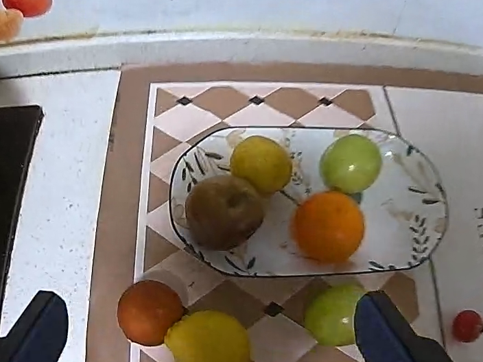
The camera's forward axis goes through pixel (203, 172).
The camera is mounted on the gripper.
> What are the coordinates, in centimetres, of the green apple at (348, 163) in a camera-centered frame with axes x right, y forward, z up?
12.9, 37.3, 1.4
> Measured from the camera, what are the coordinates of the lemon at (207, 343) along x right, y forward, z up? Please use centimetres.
-0.1, 29.1, -12.0
